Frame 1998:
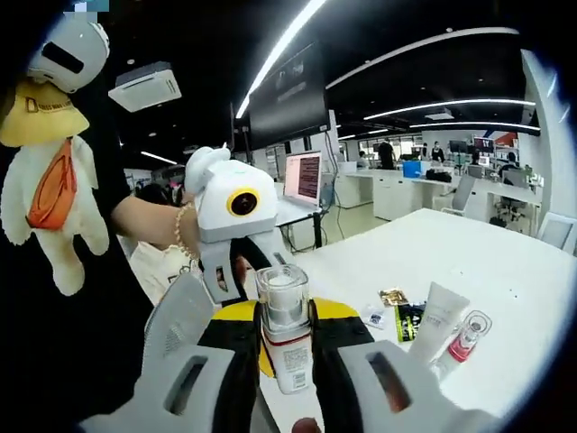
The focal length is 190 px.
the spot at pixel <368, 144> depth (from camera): 4.99 m
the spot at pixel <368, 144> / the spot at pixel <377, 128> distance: 0.67 m
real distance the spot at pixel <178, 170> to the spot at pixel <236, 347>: 5.78 m
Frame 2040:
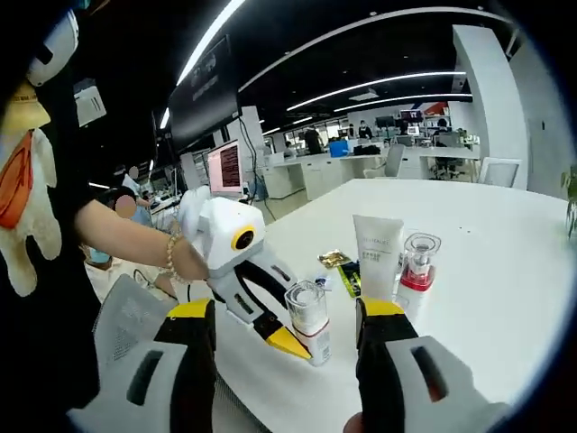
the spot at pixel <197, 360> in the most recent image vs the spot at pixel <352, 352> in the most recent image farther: The spot at pixel <352, 352> in the most recent image
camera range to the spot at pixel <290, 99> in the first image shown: 0.65 m
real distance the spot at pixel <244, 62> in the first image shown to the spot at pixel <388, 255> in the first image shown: 3.04 m
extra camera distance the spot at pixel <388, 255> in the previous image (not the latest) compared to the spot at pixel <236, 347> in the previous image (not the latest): 0.52 m
